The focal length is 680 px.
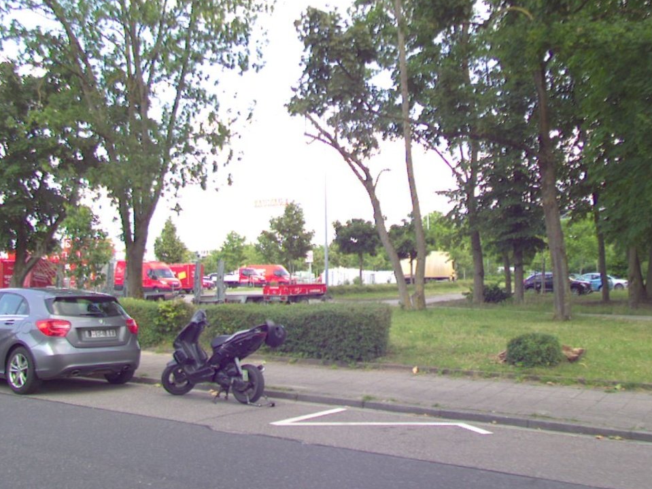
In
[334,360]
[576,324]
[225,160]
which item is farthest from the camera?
[225,160]

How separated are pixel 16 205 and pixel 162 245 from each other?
30.0 metres

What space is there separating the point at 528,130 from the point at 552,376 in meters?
10.1

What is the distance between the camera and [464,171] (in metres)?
27.5

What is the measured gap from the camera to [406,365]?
34.5 feet

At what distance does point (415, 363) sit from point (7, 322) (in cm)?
596

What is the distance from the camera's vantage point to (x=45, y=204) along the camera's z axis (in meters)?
28.9

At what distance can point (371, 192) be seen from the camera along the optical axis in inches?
971

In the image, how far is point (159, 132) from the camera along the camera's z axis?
80.5ft

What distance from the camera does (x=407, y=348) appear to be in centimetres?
1251

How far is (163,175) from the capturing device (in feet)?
82.2

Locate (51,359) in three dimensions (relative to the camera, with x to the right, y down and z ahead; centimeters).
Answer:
(-359, 146, 877)

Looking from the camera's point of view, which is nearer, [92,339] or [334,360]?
[92,339]

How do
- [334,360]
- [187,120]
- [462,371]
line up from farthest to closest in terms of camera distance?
[187,120]
[334,360]
[462,371]

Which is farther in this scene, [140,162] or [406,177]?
[406,177]

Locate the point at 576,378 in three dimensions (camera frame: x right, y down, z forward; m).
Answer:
(3.35, 1.74, 9.12)

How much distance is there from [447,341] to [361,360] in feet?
10.9

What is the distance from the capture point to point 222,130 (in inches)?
1023

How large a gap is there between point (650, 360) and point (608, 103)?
10.8 metres

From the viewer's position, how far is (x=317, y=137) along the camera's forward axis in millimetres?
23589

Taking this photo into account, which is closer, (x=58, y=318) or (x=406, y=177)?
(x=58, y=318)

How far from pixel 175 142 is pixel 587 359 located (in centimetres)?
1725

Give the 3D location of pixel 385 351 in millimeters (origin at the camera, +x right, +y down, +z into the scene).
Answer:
(965, 1686, 10980)
